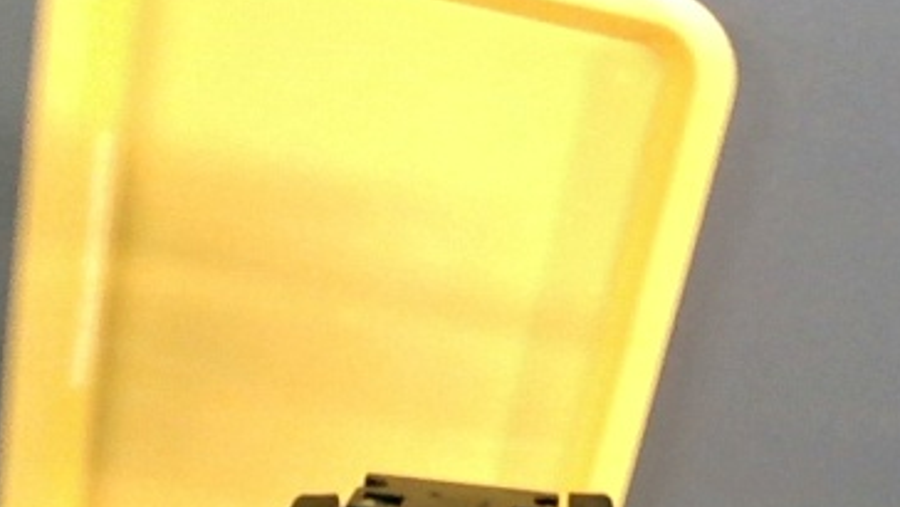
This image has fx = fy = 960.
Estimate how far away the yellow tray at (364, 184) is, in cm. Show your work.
Physical size ≈ 26.9 cm
Edges: (17, 233), (658, 368)
Size in pixels = √((658 - 17)² + (368 - 233)²) = 655 px
Depth = focal length × physical size / size in pixels = 960 × 26.9 / 655 = 39.4 cm
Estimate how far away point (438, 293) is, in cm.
41.9
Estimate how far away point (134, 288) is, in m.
0.420
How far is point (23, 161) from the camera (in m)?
0.410
